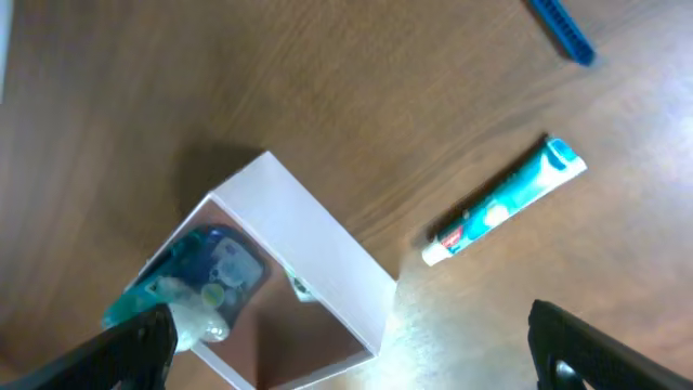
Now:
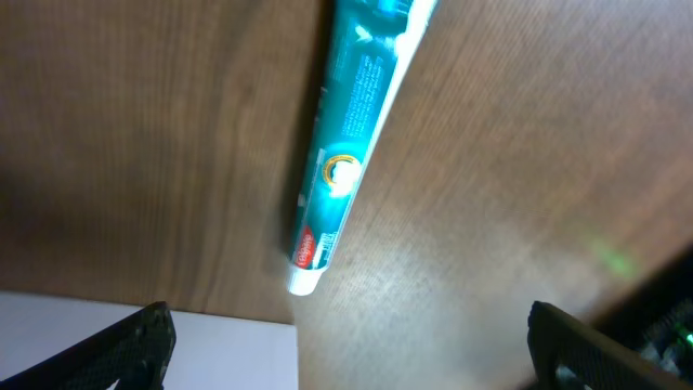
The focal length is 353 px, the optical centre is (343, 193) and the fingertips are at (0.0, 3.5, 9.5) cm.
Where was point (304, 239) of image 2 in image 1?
[455, 234]
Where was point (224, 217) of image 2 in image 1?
[418, 202]
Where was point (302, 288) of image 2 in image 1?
[430, 258]
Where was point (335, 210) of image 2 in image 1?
[478, 231]
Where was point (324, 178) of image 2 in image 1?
[487, 211]
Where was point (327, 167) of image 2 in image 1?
[492, 207]
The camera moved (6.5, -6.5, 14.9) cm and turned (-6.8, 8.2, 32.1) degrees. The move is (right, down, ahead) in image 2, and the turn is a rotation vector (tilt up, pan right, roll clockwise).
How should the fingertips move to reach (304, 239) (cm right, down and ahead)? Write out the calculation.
Same point in image 1: (455, 234)
Lens distortion: small
With the camera's turn undone = (455, 234) rotated by (6.8, -8.2, -32.1) degrees = (397, 143)
Shift in y = 143 - 239 = -96 px
Pixels from centre = 143 - 193 = -50 px
Depth = (focal length · move down - pixels from centre · move ahead) / shift = (353 · (-6.5) - (-50) · 14.9) / (-96) = (-2294.5 - (-745)) / (-96) = -1549.5 / (-96) = 16.1 cm
Right of the camera = (x - centre x) · depth / focal length = (304 - 343) · 16.1 / 353 = -1.8 cm
Down from the camera = (y - centre y) · depth / focal length = (239 - 193) · 16.1 / 353 = 2.1 cm
From the fingertips = (right, down, depth) - fingertips = (-1.8, 2.1, 16.1) - (0.0, 3.5, 9.5) = (-1.8, -1.4, 6.6) cm
Would the fingertips close on that exact spot? no
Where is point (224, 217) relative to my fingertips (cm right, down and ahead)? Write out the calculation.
Same point in image 1: (418, 202)
Lens distortion: small
With the camera's turn undone = (418, 202) rotated by (6.8, -8.2, -32.1) degrees = (351, 135)
Shift in x = 351 - 224 = 127 px
Pixels from centre = 351 - 343 = 8 px
Depth = (focal length · move right - pixels from centre · move ahead) / shift = (353 · 6.5 - 8 · 14.9) / 127 = (2294.5 - 119.2) / 127 = 2175.3 / 127 = 17.1 cm
Right of the camera = (x - centre x) · depth / focal length = (224 - 343) · 17.1 / 353 = -5.8 cm
Down from the camera = (y - centre y) · depth / focal length = (217 - 193) · 17.1 / 353 = 1.2 cm
From the fingertips = (right, down, depth) - fingertips = (-5.8, 1.2, 17.1) - (0.0, 3.5, 9.5) = (-5.8, -2.3, 7.6) cm
Would the fingertips close on that exact spot? no
